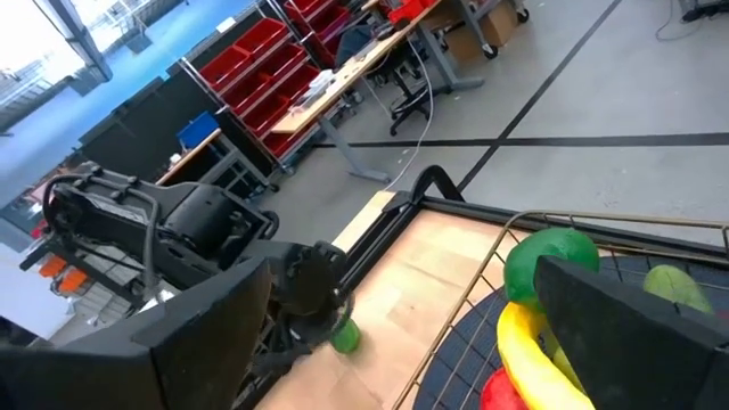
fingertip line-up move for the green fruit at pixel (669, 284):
right by 8 in, down by 3 in
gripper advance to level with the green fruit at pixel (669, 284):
5 in
